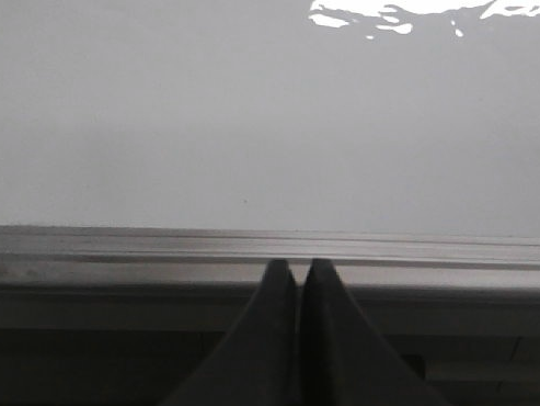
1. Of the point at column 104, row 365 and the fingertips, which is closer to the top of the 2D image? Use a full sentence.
The fingertips are nearer the top of the 2D image than the point at column 104, row 365.
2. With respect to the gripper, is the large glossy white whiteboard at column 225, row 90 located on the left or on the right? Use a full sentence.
To grasp the large glossy white whiteboard at column 225, row 90, the jaws have to slide left.
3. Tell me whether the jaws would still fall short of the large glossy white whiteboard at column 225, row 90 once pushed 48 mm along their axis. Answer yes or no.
yes
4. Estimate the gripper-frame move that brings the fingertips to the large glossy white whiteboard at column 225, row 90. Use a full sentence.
The hand-frame displacement from the fingertips to the large glossy white whiteboard at column 225, row 90 is 26 mm to the left, 22 mm up and 90 mm forward.
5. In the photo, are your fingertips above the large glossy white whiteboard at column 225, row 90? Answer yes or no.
No.
